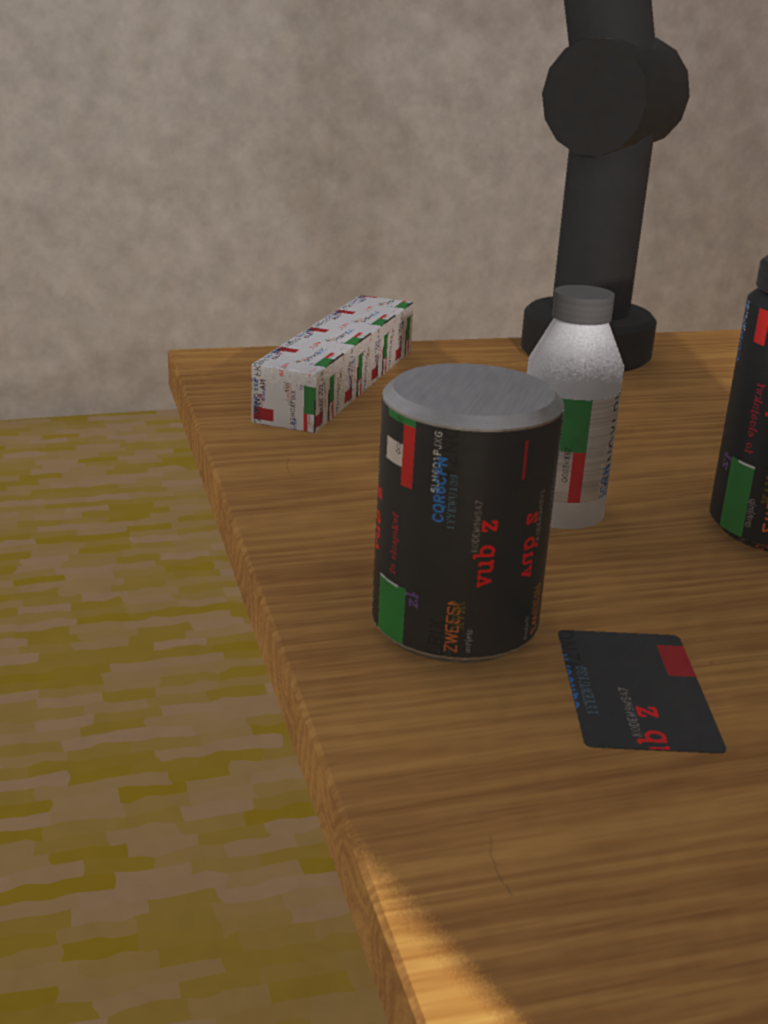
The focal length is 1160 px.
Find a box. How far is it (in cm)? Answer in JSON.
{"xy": [330, 363], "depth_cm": 72.8}
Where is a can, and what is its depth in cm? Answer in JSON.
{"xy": [464, 509], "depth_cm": 45.4}
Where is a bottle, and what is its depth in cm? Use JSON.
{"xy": [587, 397], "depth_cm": 58.3}
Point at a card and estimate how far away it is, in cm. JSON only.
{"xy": [637, 693], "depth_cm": 47.1}
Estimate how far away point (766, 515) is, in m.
0.587
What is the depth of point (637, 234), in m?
0.853
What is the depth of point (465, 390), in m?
0.468
